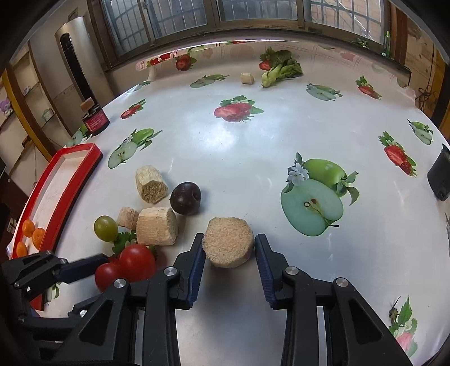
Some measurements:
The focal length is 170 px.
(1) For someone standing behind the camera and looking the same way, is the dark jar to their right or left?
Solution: left
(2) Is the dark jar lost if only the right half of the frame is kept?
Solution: yes
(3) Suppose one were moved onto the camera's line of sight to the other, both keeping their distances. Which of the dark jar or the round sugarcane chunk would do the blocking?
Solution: the round sugarcane chunk
